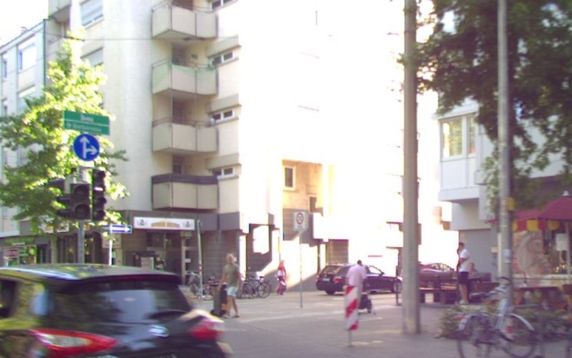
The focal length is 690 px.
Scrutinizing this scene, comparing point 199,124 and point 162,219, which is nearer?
point 162,219

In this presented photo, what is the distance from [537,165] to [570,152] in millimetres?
2412

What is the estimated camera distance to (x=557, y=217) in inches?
568

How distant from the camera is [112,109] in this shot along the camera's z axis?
34.9 m

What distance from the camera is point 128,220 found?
2904 centimetres

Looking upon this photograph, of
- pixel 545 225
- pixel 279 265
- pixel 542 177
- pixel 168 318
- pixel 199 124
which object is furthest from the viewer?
pixel 199 124

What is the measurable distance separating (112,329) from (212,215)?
29.0m

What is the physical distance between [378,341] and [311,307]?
24.0 metres

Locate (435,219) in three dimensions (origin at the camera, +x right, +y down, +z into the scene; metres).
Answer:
(9.31, 2.41, 42.01)

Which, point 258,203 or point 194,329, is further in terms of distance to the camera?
point 258,203

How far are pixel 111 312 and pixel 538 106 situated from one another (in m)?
10.6

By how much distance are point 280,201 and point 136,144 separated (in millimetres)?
7167

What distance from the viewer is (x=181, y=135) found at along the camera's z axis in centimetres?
3360

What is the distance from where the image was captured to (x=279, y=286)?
3207cm

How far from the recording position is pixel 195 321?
16.5ft

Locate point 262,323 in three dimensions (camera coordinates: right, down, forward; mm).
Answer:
(-184, 1145, 5589)

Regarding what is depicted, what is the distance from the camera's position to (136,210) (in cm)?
3386

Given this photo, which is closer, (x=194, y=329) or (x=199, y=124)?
(x=194, y=329)

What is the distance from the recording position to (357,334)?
45.1ft

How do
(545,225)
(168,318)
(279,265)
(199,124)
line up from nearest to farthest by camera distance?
(168,318), (545,225), (279,265), (199,124)

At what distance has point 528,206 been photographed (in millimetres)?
12497

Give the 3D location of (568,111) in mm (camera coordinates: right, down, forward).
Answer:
(5643, -1336, 13372)

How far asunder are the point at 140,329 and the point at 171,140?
28.8m
